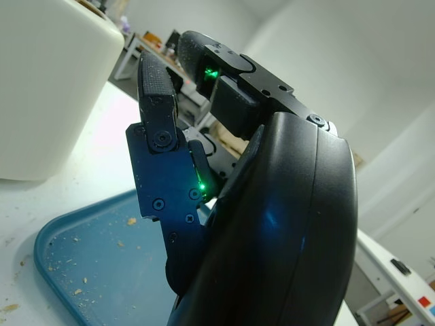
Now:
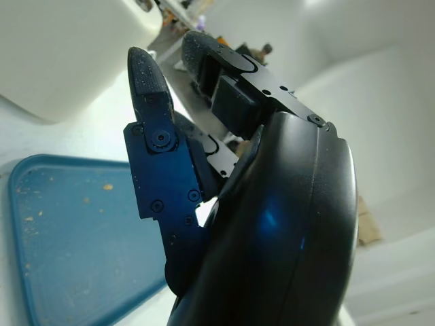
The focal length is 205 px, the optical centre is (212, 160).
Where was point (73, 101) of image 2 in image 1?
[58, 148]
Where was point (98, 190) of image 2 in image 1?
[125, 228]
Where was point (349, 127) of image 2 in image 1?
[300, 74]
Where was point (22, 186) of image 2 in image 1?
[51, 262]
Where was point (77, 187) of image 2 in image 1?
[104, 235]
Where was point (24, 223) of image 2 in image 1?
[75, 299]
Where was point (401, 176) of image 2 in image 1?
[359, 100]
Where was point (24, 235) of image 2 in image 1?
[83, 310]
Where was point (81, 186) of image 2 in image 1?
[108, 232]
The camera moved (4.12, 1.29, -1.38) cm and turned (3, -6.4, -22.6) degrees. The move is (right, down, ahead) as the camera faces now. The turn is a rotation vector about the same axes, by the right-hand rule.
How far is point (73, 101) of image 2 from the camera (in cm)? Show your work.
In image 1: (58, 148)
Lens distortion: small
With the camera's turn undone = (58, 148) rotated by (-3, 6.4, 22.6) degrees = (105, 109)
Disparity in x = 105 - 73 = 32 px
Pixels from centre = 105 - 212 = -107 px
Depth = (focal length * move right - pixels from centre * move ahead) / disparity = (205 * 4.12 - (-107) * (-1.38)) / 32 = (844.6 - 147.66) / 32 = 696.94 / 32 = 21.8 cm
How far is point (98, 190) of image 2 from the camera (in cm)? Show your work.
In image 1: (125, 228)
Lens distortion: small
With the camera's turn undone = (125, 228) rotated by (-3, 6.4, 22.6) degrees = (129, 203)
Disparity in x = 129 - 98 = 31 px
Pixels from centre = 129 - 212 = -83 px
Depth = (focal length * move right - pixels from centre * move ahead) / disparity = (205 * 4.12 - (-83) * (-1.38)) / 31 = (844.6 - 114.54) / 31 = 730.06 / 31 = 23.6 cm
